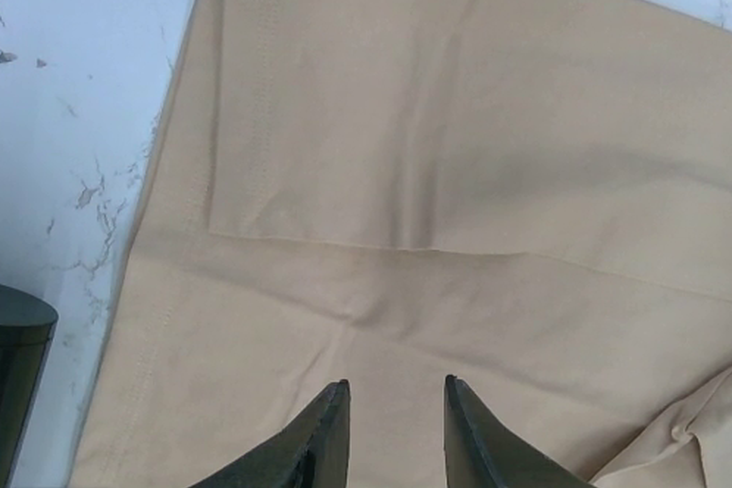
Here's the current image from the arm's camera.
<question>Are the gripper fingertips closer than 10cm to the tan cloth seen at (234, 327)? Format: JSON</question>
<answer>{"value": false}</answer>
